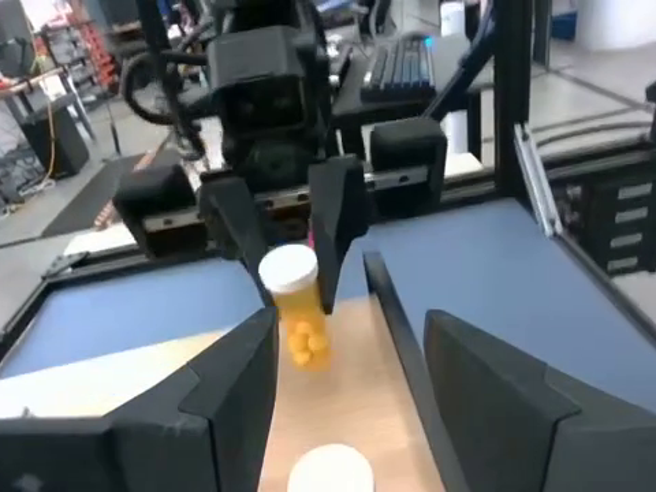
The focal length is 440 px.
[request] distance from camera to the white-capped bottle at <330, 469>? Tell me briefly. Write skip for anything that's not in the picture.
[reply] 5.4 inches, roughly.
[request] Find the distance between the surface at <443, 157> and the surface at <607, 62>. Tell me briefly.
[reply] Looks like 172.4 inches.
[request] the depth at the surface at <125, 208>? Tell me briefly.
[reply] About 9.5 inches from the camera.
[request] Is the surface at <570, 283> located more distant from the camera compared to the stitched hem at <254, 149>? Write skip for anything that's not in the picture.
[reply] skip
